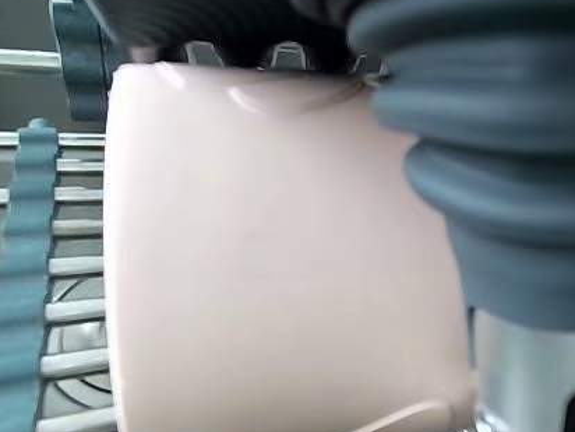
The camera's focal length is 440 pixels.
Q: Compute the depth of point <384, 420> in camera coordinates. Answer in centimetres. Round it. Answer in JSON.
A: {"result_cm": 8}
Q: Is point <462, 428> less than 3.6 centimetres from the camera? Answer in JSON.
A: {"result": false}
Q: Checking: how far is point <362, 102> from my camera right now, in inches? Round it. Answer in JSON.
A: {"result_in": 3}
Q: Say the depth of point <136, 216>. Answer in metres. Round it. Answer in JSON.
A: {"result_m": 0.08}
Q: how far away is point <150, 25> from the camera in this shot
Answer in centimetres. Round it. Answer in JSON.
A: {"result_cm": 9}
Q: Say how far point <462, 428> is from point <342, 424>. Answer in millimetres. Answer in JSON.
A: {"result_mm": 25}
